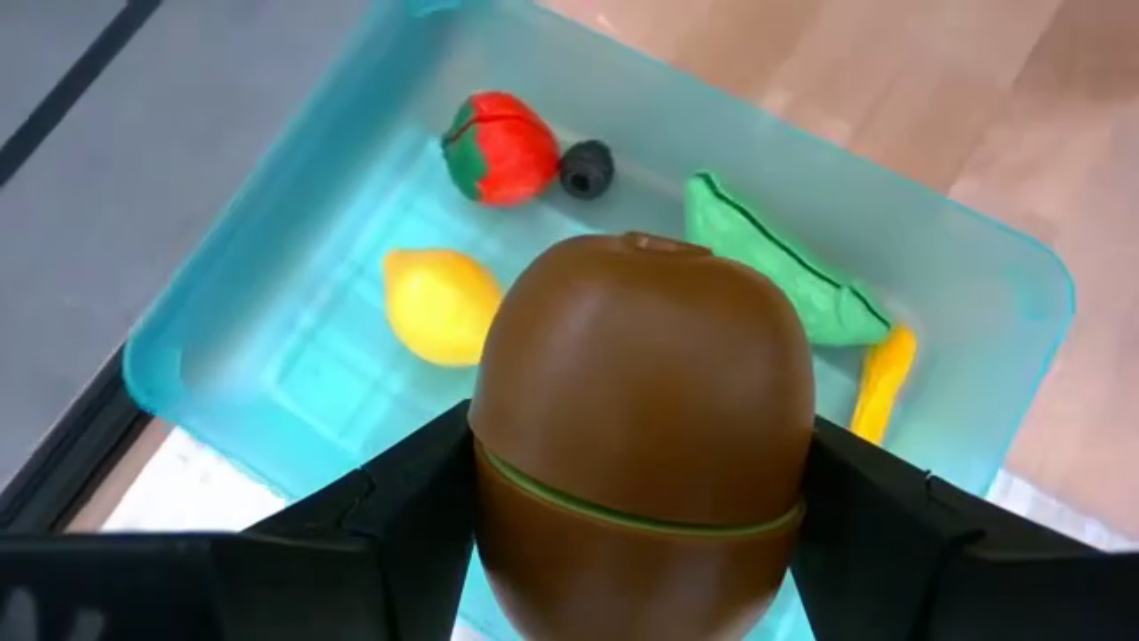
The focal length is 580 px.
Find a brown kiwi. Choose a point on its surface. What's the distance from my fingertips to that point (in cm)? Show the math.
Where the fingertips would meet: at (628, 427), depth ≈ 11.0 cm
Brown kiwi: at (639, 428), depth ≈ 6.6 cm
Ahead = object depth - fingertip depth = 6.6 - 11.0 = -4.4 cm
Right of the fingertips ≈ -0.3 cm
Down from the fingertips ≈ -0.7 cm
Distance = √(ahead² + right² + down²) = √((-4.4)² + (-0.3)² + (-0.7)²) = 4.5 cm
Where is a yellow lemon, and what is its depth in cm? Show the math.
Pixel: (436, 303)
Edge pixels: (443, 250), (443, 365)
Span in the image = 365 - 250 = 115 px
Physical span ≈ 4.4 cm
Distance = focal length × physical span / span in the image = 580 × 4.4 / 115 = 22.2 cm
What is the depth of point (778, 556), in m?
0.076
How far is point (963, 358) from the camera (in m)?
0.239
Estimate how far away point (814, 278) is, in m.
0.216
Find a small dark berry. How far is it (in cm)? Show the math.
Pixel: (586, 170)
Edge pixels: (586, 141), (586, 200)
Span in the image = 200 - 141 = 59 px
Physical span ≈ 2.4 cm
Distance = focal length × physical span / span in the image = 580 × 2.4 / 59 = 23.6 cm
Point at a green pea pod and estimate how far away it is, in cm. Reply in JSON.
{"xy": [783, 267], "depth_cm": 21.8}
